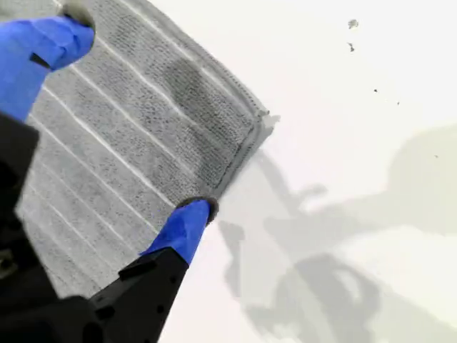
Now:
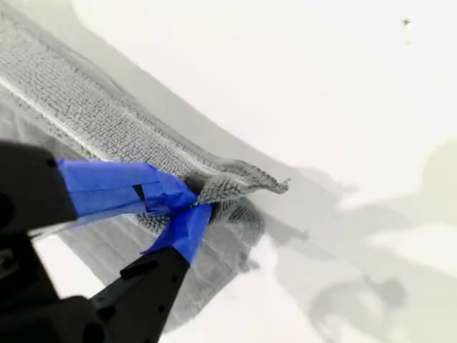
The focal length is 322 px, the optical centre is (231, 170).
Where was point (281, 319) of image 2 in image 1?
out of view
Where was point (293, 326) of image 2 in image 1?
out of view
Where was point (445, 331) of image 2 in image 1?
out of view
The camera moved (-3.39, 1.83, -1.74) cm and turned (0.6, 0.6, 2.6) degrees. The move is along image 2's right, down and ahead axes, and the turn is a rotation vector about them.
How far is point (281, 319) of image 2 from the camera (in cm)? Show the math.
Same point in image 1: out of view, so can't triangulate
Depth ≈ 22.4 cm
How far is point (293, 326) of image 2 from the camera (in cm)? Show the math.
Same point in image 1: out of view, so can't triangulate
Depth ≈ 22.2 cm
